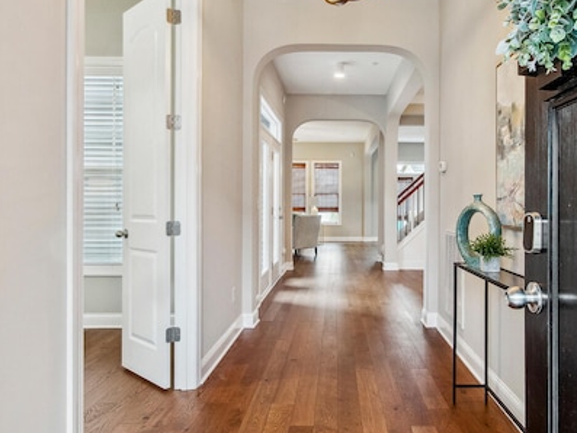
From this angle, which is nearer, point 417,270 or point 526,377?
point 526,377

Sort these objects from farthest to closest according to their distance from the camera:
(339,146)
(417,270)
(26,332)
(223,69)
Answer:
(339,146), (417,270), (223,69), (26,332)

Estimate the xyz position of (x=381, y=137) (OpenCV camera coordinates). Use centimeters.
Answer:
(180, -152, 791)

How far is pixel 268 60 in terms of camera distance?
154 inches

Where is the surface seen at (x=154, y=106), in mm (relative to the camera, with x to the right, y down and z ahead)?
(-786, -666, 2669)

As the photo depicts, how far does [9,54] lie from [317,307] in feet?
12.4

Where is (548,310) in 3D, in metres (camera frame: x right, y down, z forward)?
(0.58, 0.21, 0.89)

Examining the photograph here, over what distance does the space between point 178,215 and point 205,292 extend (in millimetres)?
546

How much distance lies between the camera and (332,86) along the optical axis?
22.1 feet

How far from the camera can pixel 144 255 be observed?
9.12ft

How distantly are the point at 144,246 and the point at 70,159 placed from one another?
55.6 inches

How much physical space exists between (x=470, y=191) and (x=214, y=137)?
5.87 feet

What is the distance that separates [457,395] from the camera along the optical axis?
2.40m

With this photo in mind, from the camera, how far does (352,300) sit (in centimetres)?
484

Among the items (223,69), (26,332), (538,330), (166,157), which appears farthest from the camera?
(223,69)

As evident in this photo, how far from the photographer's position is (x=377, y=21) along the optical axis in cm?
368

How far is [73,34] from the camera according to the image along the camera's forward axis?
1.42 metres

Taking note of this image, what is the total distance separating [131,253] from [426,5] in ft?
10.4

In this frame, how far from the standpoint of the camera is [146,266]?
277cm

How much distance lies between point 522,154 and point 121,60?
343cm

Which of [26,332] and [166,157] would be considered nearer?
[26,332]

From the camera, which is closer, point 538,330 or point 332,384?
point 538,330

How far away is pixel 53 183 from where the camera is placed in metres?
1.36
